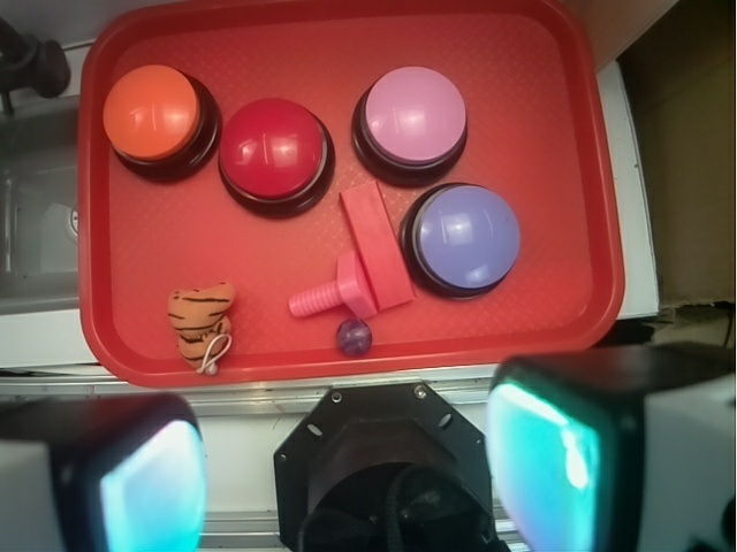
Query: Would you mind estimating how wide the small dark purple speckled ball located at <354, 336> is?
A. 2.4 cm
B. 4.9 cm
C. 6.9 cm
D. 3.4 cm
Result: A
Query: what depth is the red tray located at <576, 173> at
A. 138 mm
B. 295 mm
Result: B
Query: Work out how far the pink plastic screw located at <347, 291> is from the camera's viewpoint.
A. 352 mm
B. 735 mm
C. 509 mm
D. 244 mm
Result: D
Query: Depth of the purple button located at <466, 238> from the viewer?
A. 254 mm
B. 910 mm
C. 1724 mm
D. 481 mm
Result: A
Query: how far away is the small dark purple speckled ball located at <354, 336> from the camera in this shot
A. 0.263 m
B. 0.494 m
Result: A
